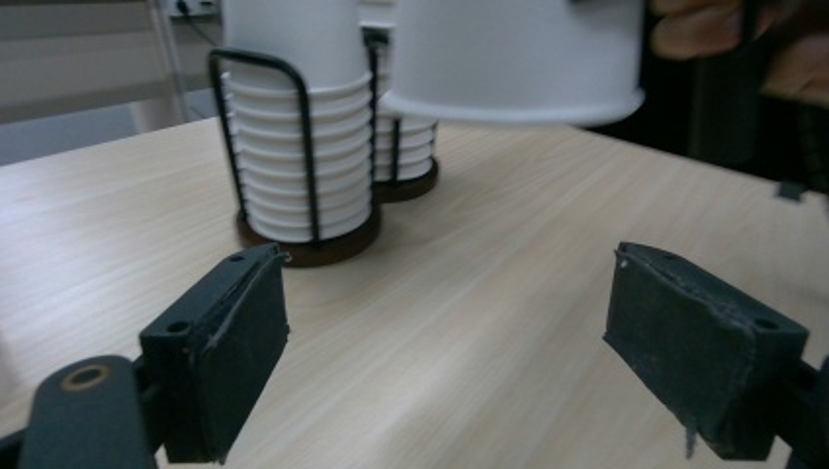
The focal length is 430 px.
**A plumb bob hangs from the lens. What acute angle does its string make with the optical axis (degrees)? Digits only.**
56

